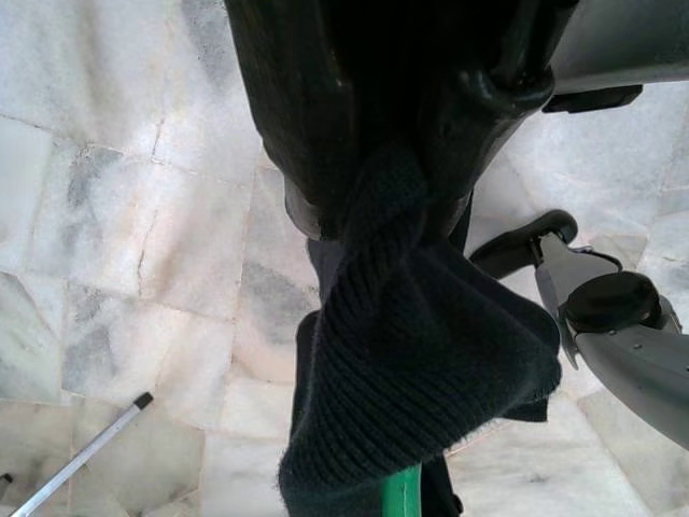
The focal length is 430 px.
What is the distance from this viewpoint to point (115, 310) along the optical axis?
2.785ft

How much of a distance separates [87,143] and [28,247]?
249 millimetres

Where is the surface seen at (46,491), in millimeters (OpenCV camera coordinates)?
(-530, 403, 767)

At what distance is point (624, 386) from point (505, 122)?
0.367 m

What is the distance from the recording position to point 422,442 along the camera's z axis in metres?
0.059

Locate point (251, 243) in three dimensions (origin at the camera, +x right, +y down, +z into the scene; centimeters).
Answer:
(-16.7, -4.1, 78.7)

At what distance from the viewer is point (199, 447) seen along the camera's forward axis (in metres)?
0.928

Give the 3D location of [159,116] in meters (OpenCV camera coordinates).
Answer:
(-0.312, -0.255, 0.729)

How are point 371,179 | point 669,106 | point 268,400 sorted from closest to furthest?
1. point 371,179
2. point 669,106
3. point 268,400

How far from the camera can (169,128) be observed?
734 millimetres

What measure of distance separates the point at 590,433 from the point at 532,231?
46.1 centimetres

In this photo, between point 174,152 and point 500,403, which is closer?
point 500,403

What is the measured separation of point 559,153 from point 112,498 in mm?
1174

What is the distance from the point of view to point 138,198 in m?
0.776

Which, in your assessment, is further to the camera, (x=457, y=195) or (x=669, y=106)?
(x=669, y=106)

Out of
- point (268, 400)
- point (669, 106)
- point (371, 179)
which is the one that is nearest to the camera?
point (371, 179)

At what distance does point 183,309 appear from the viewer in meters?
0.834

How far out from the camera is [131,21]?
2.257 ft

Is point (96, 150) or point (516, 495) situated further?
point (516, 495)

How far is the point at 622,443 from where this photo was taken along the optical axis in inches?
33.60

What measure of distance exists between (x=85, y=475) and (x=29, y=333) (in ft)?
1.168

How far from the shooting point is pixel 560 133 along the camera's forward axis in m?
0.672

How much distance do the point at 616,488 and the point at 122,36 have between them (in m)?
1.268
